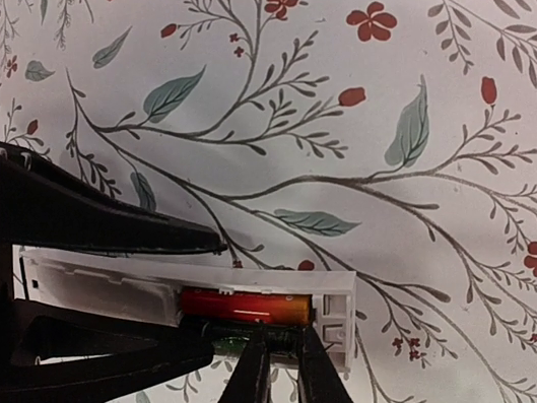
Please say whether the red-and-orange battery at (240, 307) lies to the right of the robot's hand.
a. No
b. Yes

a.

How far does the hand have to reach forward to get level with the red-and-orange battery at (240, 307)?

0.8 cm

